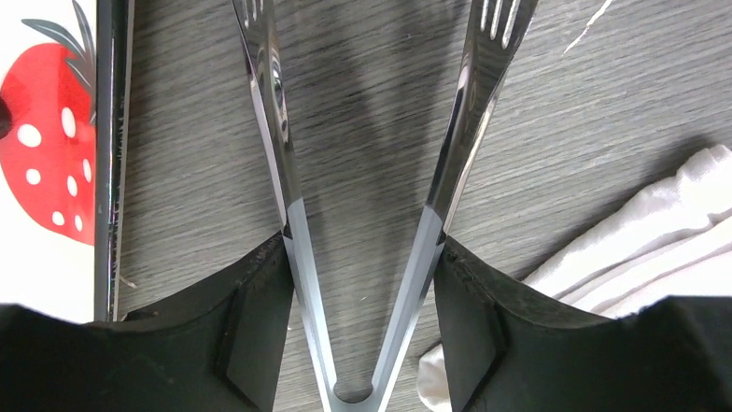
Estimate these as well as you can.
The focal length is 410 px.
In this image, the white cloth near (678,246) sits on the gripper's right.
